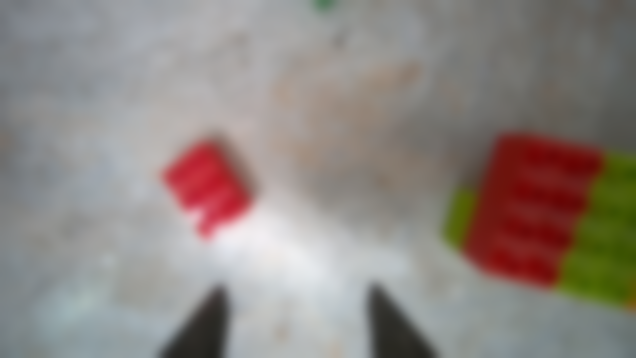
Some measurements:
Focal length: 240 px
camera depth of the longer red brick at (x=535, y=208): 11 centimeters
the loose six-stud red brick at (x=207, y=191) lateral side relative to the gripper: left
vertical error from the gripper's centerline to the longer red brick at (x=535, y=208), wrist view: up 2 centimeters
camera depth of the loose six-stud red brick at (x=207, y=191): 14 centimeters
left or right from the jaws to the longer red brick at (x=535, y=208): right
